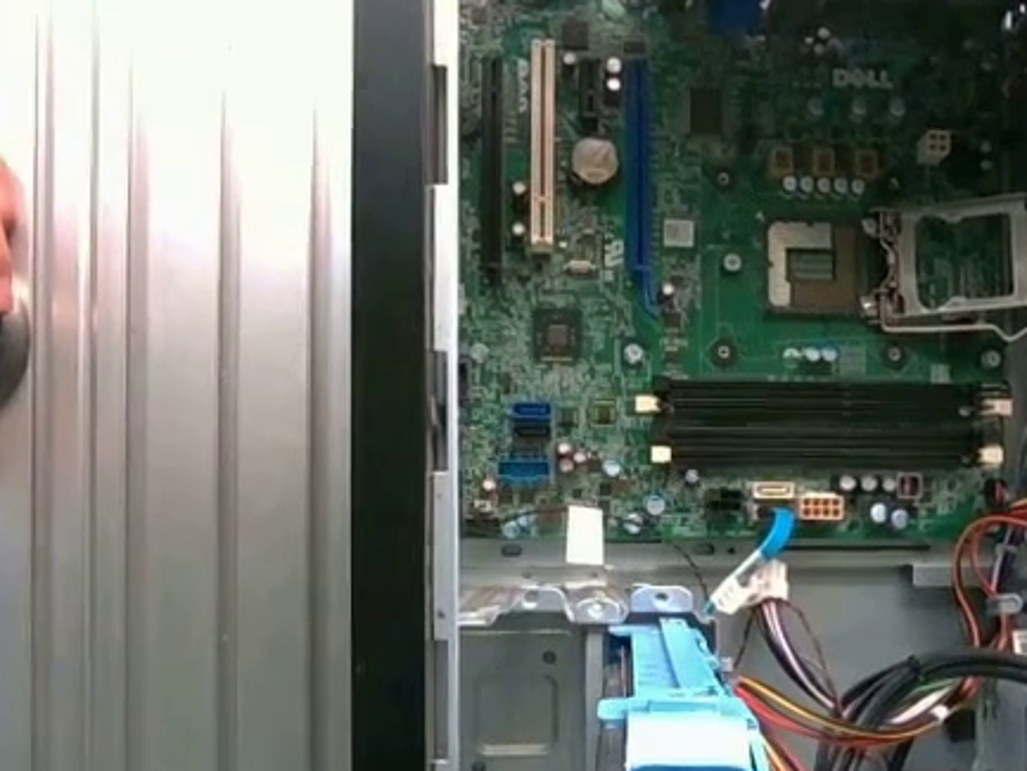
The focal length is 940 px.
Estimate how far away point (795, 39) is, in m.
0.410
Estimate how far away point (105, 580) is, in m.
0.410
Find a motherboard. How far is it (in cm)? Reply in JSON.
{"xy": [748, 240], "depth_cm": 40.9}
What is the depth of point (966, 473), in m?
0.415
